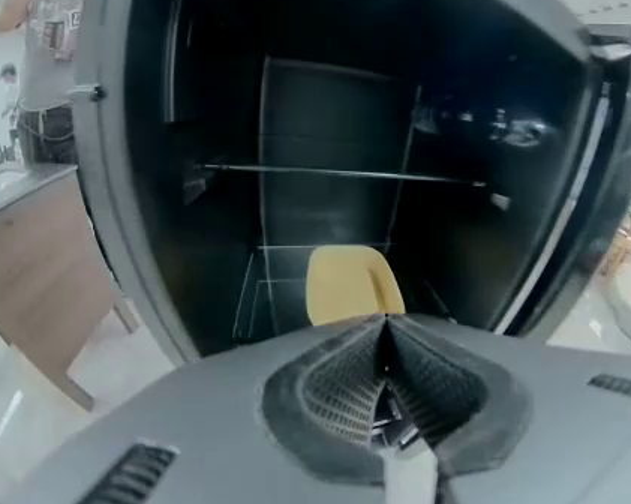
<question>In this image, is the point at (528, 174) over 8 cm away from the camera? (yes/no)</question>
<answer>Yes</answer>
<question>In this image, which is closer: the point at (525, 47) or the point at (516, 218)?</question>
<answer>The point at (525, 47)</answer>
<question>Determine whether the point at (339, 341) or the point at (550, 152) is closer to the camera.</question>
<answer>The point at (339, 341)</answer>
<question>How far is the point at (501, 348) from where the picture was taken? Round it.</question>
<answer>6 cm</answer>
